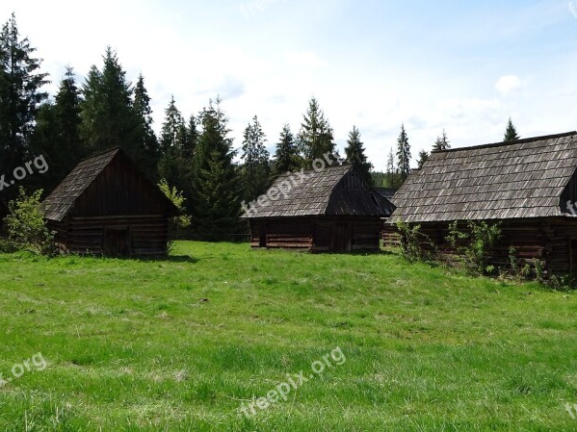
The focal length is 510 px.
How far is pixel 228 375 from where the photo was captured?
6637 mm

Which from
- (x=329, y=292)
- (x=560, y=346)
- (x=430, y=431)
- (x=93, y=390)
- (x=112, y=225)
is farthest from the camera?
(x=112, y=225)

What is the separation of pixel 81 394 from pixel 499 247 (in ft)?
55.8

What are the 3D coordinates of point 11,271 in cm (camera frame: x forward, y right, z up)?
(1902, -991, -200)

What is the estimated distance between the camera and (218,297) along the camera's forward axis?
1403 centimetres

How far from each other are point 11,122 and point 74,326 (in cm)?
3758

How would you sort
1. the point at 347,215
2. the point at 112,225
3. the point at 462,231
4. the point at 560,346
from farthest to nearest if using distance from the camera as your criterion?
the point at 347,215, the point at 112,225, the point at 462,231, the point at 560,346

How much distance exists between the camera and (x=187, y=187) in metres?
51.1

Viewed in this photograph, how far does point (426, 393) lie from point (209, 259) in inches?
739

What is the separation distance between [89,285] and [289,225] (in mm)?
16643

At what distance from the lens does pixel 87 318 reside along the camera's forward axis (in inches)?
431

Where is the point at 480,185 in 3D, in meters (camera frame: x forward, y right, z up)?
(20.92, 7.99, 1.28)

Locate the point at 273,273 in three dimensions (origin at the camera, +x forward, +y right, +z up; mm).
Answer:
(18459, -540, -2072)

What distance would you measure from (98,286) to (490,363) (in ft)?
39.7

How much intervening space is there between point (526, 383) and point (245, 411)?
3.45m

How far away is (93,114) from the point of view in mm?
47608

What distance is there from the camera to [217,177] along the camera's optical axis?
149 feet

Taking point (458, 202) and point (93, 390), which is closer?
point (93, 390)

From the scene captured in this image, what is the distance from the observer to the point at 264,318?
11.6 meters

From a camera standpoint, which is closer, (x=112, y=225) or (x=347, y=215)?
(x=112, y=225)

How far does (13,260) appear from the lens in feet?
76.0

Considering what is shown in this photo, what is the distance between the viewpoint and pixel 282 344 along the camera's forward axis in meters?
8.68

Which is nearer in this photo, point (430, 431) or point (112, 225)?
point (430, 431)
